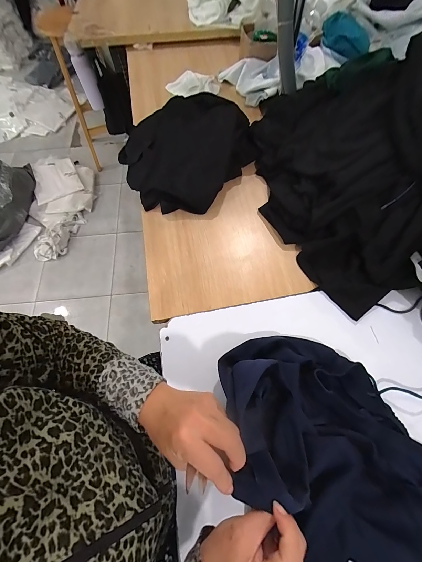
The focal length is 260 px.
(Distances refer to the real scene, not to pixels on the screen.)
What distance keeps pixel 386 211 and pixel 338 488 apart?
0.453 m

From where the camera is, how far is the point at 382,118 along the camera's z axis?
1.697 feet

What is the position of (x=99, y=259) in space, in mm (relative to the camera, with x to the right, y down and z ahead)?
(-631, -120, 1460)

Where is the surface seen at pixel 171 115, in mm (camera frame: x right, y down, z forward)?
(-112, -470, 731)

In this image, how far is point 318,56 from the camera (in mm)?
787

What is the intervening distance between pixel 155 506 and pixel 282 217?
21.60 inches

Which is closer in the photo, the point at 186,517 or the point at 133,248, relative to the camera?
the point at 186,517

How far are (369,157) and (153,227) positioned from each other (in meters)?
0.476

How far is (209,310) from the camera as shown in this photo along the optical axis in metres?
0.529

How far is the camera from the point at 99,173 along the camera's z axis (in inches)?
64.02

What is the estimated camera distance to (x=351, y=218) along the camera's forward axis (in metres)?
0.501

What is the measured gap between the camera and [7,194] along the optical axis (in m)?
1.331

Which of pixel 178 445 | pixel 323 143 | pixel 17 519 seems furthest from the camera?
pixel 323 143

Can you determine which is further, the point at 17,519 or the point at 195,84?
the point at 195,84

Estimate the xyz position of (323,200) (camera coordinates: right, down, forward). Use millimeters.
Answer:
(234, -169, 540)

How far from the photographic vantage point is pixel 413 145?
0.460m

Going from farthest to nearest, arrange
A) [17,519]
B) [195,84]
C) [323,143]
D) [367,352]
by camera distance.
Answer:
[195,84]
[323,143]
[367,352]
[17,519]

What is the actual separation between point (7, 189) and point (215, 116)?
4.159ft

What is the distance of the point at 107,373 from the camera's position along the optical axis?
31.7cm

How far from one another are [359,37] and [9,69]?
227.2cm

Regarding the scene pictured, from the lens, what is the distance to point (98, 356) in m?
0.334

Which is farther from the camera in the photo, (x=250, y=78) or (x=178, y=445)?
(x=250, y=78)

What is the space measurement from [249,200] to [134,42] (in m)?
0.898
